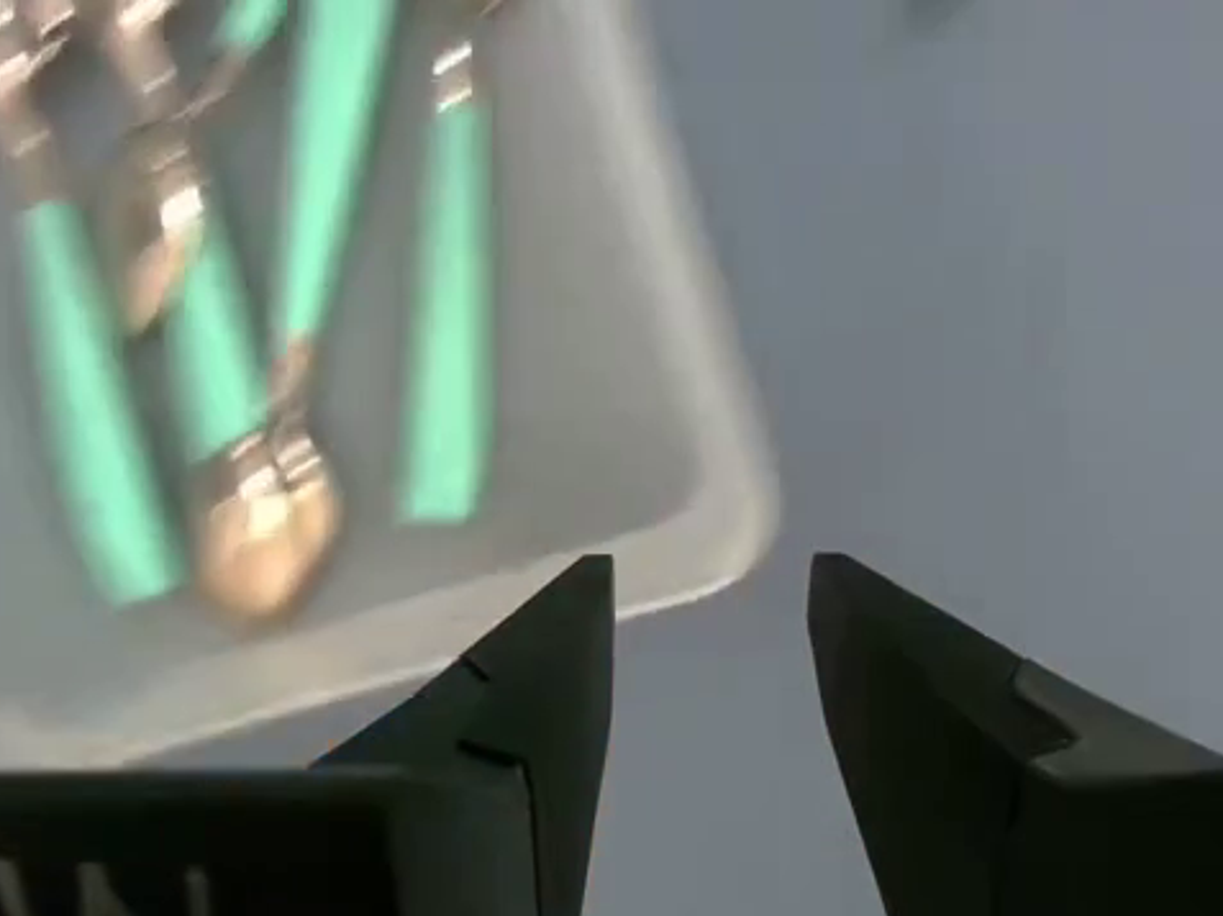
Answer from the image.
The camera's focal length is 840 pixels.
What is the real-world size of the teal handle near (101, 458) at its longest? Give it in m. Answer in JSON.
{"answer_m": 0.110}

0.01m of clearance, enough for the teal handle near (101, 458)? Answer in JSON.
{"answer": false}

